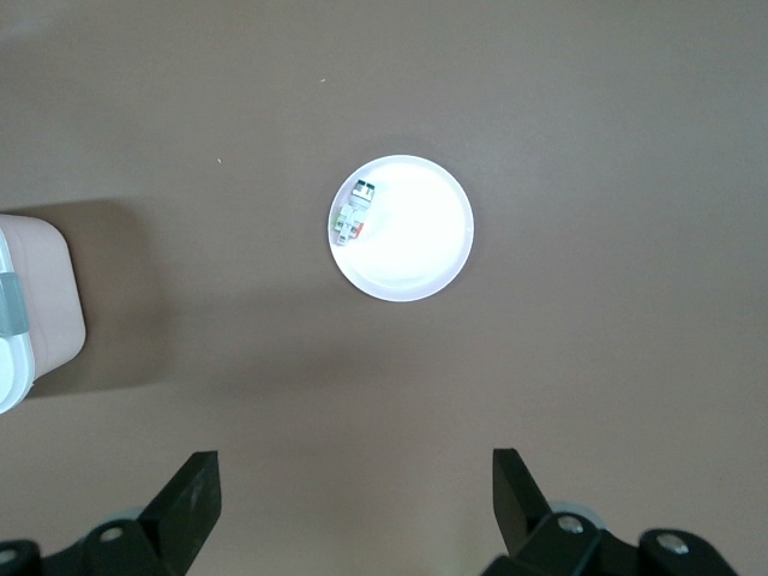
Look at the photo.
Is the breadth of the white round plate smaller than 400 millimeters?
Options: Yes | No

Yes

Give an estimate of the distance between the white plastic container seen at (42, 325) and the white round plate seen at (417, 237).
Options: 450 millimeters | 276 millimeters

450 millimeters

